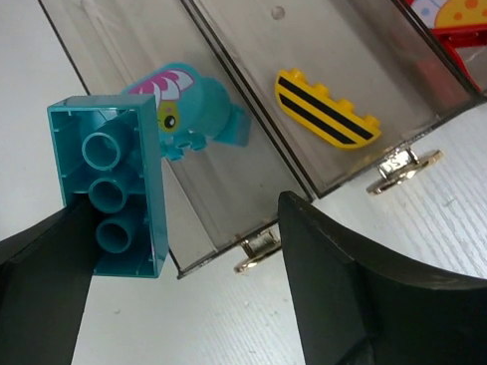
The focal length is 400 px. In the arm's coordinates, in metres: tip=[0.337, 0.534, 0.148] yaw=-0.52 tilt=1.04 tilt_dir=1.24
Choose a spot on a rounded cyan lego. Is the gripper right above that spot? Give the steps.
Rounded cyan lego: pixel (186, 113)
Going straight down, the gripper lands at: (250, 201)
Offset right in the picture ≈ -0.016 m
Offset up in the picture ≈ 0.045 m
Picture right, in the arm's axes = (cos(yaw), sin(yaw)) = (cos(-0.52), sin(-0.52)) = (0.868, -0.497)
Picture up, in the arm's axes = (-sin(yaw), cos(yaw)) = (0.497, 0.868)
Move = offset right * picture right + offset up * picture up = -0.016 * (0.868, -0.497) + 0.045 * (0.497, 0.868) = (0.008, 0.047) m
Target = tip + move = (0.337, 0.534) + (0.008, 0.047) = (0.345, 0.581) m
Distance to move = sqrt(0.008^2 + 0.047^2) = 0.048 m
Lined up (within 0.02 m)? 0.048 >= 0.02, so no
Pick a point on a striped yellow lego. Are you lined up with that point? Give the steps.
Striped yellow lego: pixel (328, 113)
Going straight down, the gripper lands at: (250, 201)
Offset right in the picture ≈ 0.051 m
Offset up in the picture ≈ 0.045 m
Picture right, in the arm's axes = (cos(yaw), sin(yaw)) = (cos(-0.52), sin(-0.52)) = (0.868, -0.497)
Picture up, in the arm's axes = (-sin(yaw), cos(yaw)) = (0.497, 0.868)
Move = offset right * picture right + offset up * picture up = 0.051 * (0.868, -0.497) + 0.045 * (0.497, 0.868) = (0.067, 0.014) m
Target = tip + move = (0.337, 0.534) + (0.067, 0.014) = (0.404, 0.548) m
Distance to move = sqrt(0.067^2 + 0.014^2) = 0.068 m
Lined up (within 0.02 m)? 0.068 >= 0.02, so no
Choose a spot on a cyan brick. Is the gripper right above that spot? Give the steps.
Cyan brick: pixel (114, 187)
Going straight down, the gripper lands at: (250, 201)
Offset right in the picture ≈ -0.020 m
Offset up in the picture ≈ 0.005 m
Picture right, in the arm's axes = (cos(yaw), sin(yaw)) = (cos(-0.52), sin(-0.52)) = (0.868, -0.497)
Picture up, in the arm's axes = (-sin(yaw), cos(yaw)) = (0.497, 0.868)
Move = offset right * picture right + offset up * picture up = -0.020 * (0.868, -0.497) + 0.005 * (0.497, 0.868) = (-0.015, 0.014) m
Target = tip + move = (0.337, 0.534) + (-0.015, 0.014) = (0.322, 0.548) m
Distance to move = sqrt((-0.015)^2 + 0.014^2) = 0.021 m
Lined up (within 0.02 m)? 0.021 >= 0.02, so no
